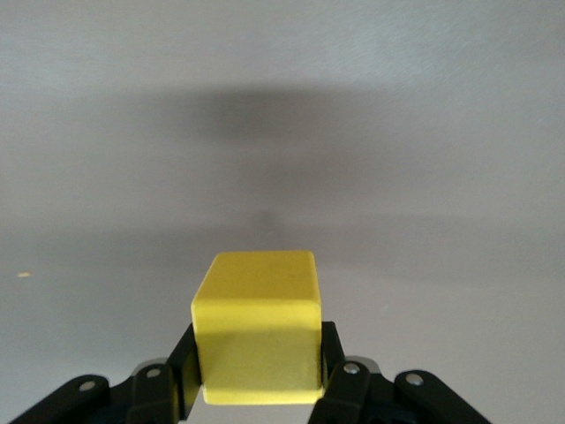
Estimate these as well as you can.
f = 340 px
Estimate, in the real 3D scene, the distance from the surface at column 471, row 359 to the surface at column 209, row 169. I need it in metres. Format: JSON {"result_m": 0.267}
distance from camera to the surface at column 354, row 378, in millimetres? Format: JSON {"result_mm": 110}
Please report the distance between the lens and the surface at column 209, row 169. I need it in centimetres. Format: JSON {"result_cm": 25.2}
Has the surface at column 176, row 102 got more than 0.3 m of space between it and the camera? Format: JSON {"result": false}
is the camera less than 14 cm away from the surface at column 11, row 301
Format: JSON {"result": false}
